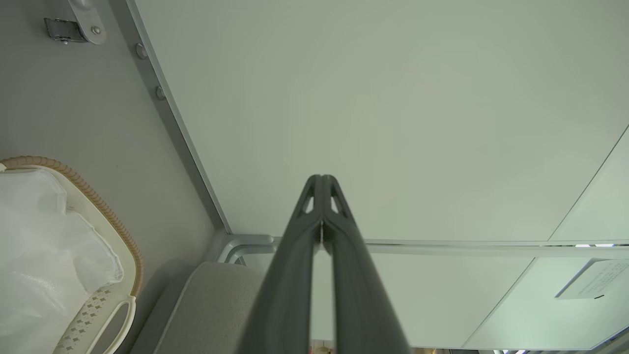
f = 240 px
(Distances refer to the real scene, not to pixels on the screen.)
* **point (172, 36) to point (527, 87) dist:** 76.8 cm
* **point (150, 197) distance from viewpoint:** 61.7 cm
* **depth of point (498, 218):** 73.3 cm
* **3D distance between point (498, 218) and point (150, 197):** 100.7 cm
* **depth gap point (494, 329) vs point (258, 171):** 46.6 cm
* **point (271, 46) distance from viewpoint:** 50.7 cm
